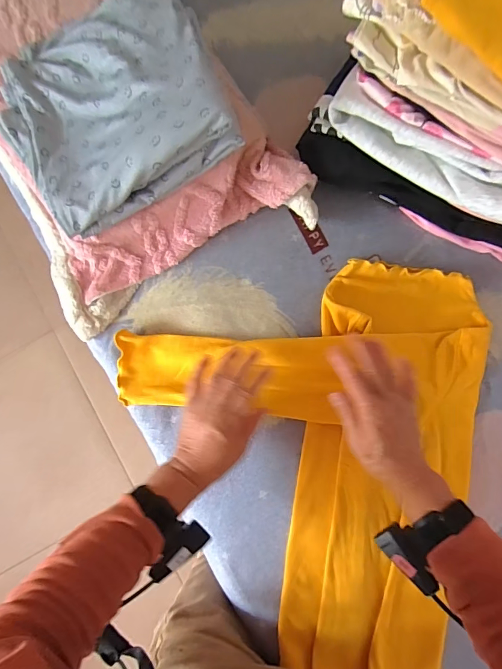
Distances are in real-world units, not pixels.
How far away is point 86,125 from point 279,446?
1.533 feet

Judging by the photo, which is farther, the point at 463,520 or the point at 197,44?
the point at 197,44

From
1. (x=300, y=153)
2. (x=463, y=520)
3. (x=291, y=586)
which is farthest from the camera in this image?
(x=300, y=153)

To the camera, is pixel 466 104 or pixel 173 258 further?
pixel 173 258

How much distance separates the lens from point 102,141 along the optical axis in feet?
1.583

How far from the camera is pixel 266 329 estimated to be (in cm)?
53.8

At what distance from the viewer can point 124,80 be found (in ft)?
1.553

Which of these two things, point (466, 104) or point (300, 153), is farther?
point (300, 153)

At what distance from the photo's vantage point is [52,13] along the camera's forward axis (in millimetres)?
542

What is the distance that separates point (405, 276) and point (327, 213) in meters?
0.144

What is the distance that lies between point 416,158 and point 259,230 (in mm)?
220

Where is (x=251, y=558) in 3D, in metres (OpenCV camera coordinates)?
(0.001, 0.295, 0.504)

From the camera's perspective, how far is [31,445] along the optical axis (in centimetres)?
133.3

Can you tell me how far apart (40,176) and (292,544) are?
1.809 feet

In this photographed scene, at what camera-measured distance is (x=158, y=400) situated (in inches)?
21.78

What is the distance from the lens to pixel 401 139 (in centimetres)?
49.5

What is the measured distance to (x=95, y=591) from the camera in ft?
1.128

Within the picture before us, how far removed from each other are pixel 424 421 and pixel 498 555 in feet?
0.616

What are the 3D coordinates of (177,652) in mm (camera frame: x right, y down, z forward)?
(-90, 392, 470)

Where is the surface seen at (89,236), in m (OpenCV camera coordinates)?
(-0.200, -0.122, 0.505)

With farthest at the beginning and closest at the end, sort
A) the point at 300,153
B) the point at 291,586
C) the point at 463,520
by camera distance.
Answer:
the point at 300,153 > the point at 291,586 > the point at 463,520

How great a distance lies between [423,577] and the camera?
14.68 inches
